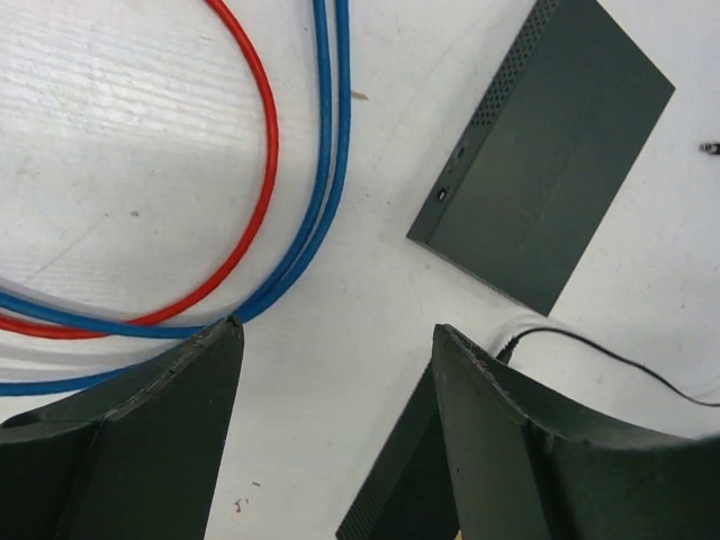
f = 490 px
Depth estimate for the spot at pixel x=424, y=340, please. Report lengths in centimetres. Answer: 30.0 centimetres
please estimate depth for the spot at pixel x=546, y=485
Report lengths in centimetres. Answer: 6.1 centimetres
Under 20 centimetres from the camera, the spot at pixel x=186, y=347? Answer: yep
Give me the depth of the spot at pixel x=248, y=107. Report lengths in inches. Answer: 9.2 inches
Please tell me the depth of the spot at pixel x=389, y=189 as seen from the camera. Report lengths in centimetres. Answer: 27.0 centimetres
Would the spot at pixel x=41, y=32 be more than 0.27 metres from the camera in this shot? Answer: nope
